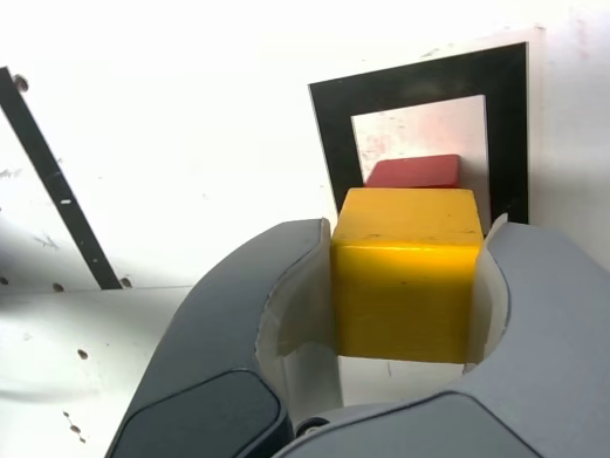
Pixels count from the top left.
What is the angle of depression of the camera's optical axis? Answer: 58 deg
